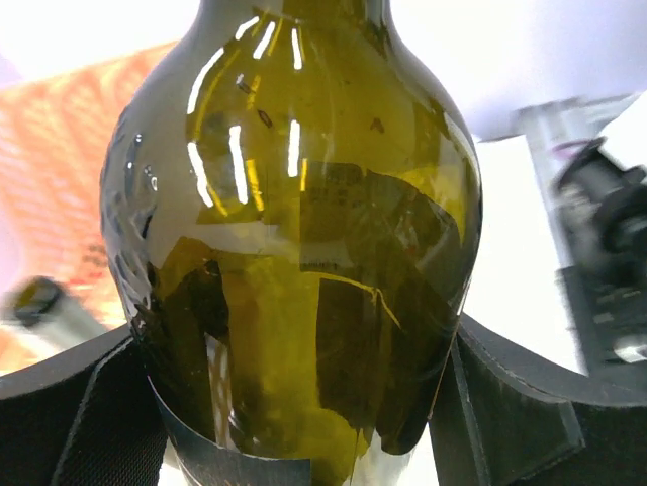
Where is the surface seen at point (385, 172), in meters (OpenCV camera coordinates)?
(0.009, -0.011, 0.066)

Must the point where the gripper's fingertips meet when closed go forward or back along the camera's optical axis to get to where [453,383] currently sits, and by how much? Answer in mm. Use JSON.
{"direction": "back", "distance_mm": 46}

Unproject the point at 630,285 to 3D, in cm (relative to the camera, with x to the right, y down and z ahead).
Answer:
(29.1, 4.0, 41.0)

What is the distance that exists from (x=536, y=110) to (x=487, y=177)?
0.503 ft

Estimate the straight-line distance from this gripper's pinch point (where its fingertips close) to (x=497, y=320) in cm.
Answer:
35.8

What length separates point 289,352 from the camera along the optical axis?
70 millimetres

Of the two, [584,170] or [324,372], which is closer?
[324,372]

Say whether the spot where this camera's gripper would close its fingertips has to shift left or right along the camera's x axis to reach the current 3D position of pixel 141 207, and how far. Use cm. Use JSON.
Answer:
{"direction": "left", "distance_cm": 2.1}

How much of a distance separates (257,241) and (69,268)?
71.0 cm

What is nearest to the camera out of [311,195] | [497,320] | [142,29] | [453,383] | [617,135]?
[311,195]

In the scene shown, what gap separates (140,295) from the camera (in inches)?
2.91

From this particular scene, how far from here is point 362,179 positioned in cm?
6.5

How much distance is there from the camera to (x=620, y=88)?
609 mm

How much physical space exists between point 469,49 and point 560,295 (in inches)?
14.01

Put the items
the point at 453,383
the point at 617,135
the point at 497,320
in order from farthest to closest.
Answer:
the point at 497,320, the point at 617,135, the point at 453,383

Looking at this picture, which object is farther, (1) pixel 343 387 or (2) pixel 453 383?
(2) pixel 453 383

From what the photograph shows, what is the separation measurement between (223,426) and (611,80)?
0.72m

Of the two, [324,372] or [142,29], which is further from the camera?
[142,29]

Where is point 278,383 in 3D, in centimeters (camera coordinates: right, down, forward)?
(-0.8, 2.3, 7.3)

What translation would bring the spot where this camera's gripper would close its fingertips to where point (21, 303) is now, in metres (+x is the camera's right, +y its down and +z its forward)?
(-0.146, 0.010, 0.070)

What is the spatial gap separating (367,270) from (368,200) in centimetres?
1.1

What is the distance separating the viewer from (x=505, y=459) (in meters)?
0.08

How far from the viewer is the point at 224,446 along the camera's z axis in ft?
0.26

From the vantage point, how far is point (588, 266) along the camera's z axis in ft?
1.40

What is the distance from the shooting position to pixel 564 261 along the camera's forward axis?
1.542 feet

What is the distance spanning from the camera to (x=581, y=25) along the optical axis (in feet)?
1.83

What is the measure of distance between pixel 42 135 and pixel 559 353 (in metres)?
0.66
